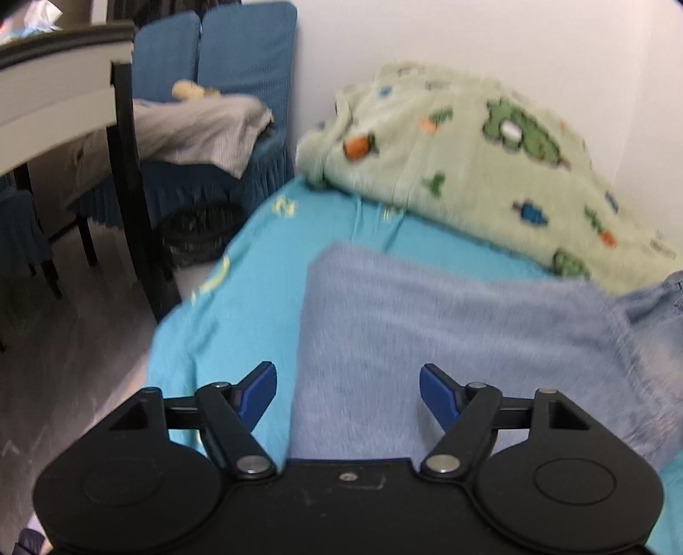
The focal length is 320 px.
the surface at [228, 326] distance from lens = 28 centimeters.
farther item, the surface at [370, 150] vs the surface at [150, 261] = The surface at [150, 261].
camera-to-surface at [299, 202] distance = 51 centimeters.
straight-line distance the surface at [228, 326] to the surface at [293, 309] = 6 centimeters.
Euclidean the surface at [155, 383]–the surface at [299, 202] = 37 centimeters.
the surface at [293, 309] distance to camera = 30 centimeters.
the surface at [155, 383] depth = 21 centimeters.
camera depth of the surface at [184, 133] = 63 centimeters.
